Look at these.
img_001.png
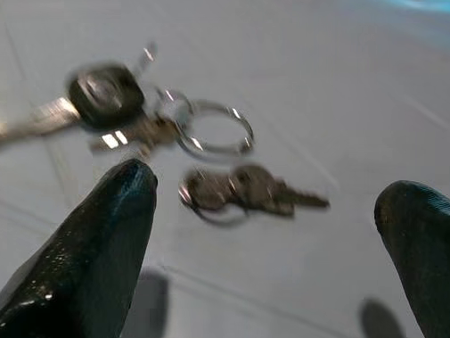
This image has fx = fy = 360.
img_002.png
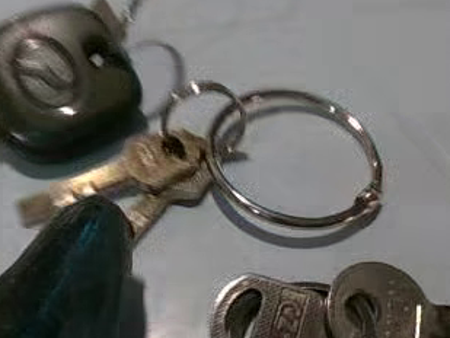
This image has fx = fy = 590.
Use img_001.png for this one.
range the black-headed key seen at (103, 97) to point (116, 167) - 9 cm.
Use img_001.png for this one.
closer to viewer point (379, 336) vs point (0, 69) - Point (379, 336).
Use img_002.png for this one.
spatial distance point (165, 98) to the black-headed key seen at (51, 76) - 3 cm.
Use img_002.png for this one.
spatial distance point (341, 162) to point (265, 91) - 3 cm.
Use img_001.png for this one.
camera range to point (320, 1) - 37 cm.
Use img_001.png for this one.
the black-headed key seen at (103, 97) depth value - 17 cm.
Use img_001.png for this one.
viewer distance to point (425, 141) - 21 cm.
